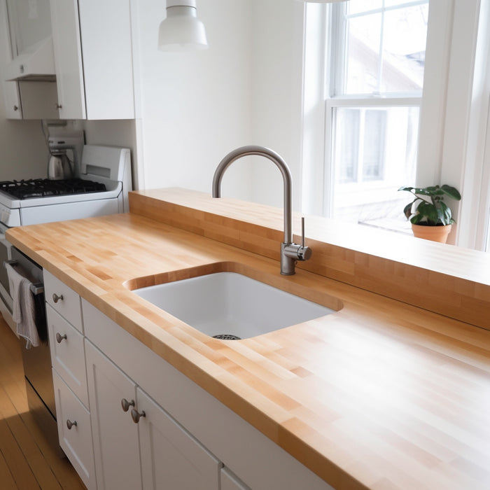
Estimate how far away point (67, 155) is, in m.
3.492
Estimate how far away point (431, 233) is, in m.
2.664
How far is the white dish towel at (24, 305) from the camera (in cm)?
205.5
